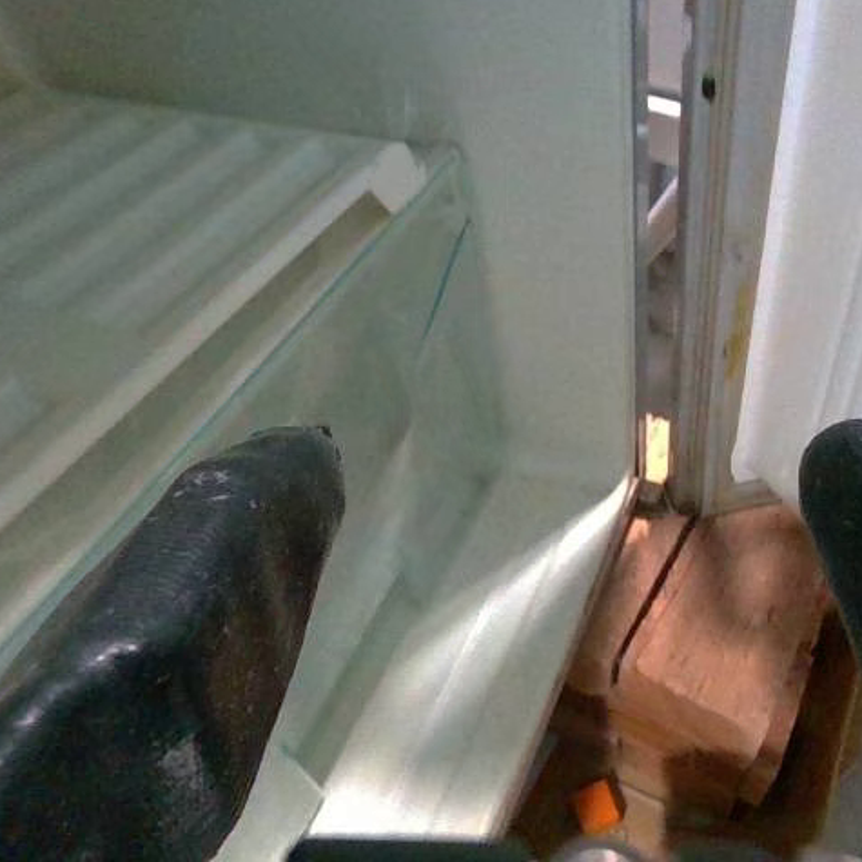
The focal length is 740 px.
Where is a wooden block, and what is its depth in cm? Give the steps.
Pixel: (652, 539)
Edges: (581, 690), (661, 517)
Size in pixels = √((661 − 581)² + (690 − 517)²) = 191 px
Actual size ≈ 13.4 cm
Depth = focal length × actual size / size in pixels = 740 × 13.4 / 191 = 51.9 cm
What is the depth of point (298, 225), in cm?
27.2
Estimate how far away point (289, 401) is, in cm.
28.3
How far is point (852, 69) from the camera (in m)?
0.254
